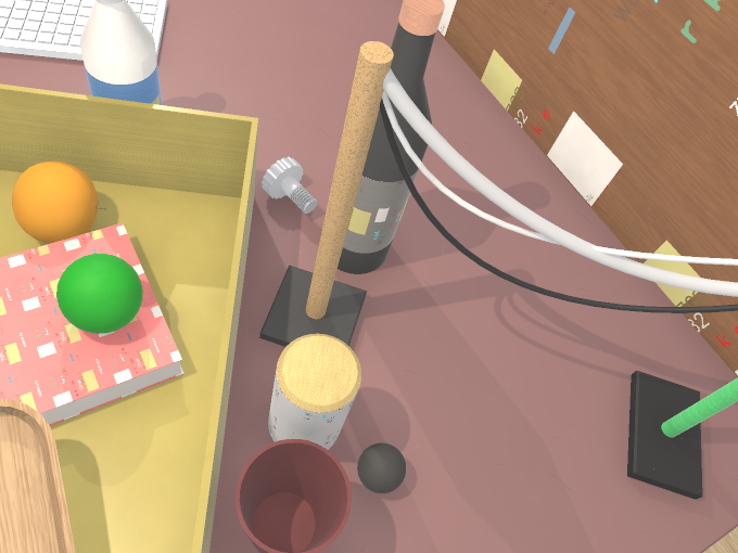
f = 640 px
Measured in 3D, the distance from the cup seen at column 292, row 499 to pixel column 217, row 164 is 34.5 cm.
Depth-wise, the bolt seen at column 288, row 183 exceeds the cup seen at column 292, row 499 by 15.3 cm.
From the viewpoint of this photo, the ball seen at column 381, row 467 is 53.7 cm away.
